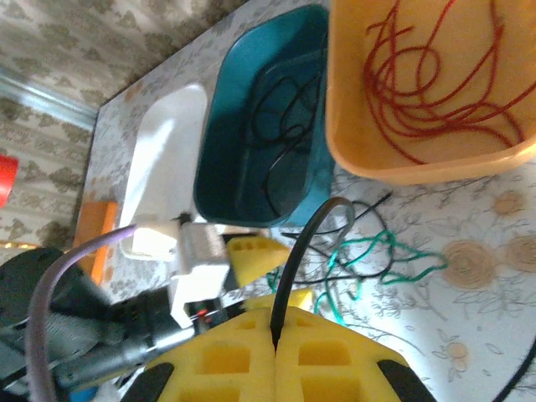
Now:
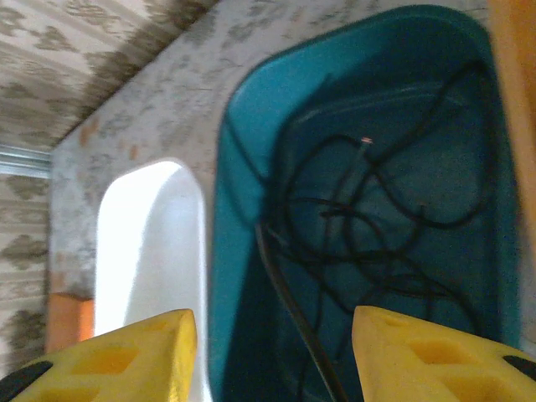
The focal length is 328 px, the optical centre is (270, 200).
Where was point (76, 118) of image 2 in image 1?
[125, 83]
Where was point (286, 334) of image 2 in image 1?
[242, 186]
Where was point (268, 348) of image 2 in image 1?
[230, 191]
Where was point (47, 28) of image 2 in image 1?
[126, 11]
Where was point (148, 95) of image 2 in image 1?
[182, 64]
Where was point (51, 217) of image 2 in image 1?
[91, 154]
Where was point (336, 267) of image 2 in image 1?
[274, 145]
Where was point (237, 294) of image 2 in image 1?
[217, 152]
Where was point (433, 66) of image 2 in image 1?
[326, 37]
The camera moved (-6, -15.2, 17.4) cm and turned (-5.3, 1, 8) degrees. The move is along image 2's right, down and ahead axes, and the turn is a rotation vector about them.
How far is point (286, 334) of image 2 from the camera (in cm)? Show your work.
Same point in image 1: (242, 186)
Lens distortion: small
Without the rotation = (242, 186) rotated by (5.3, -1, -8) degrees = (232, 160)
Parallax in y = 160 - 334 = -174 px
Pixels from centre = 160 - 200 = -40 px
Depth = (focal length · move down - pixels from centre · move ahead) / parallax = (328 · (-15.2) - (-40) · 17.4) / (-174) = (-4985.6 - (-696)) / (-174) = -4289.6 / (-174) = 24.7 cm
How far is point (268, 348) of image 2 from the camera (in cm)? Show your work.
Same point in image 1: (230, 191)
Lens distortion: small
Without the rotation = (230, 191) rotated by (5.3, -1, -8) degrees = (221, 167)
Parallax in y = 167 - 348 = -181 px
Pixels from centre = 167 - 200 = -33 px
Depth = (focal length · move down - pixels from centre · move ahead) / parallax = (328 · (-15.2) - (-33) · 17.4) / (-181) = (-4985.6 - (-574.2)) / (-181) = -4411.4 / (-181) = 24.4 cm
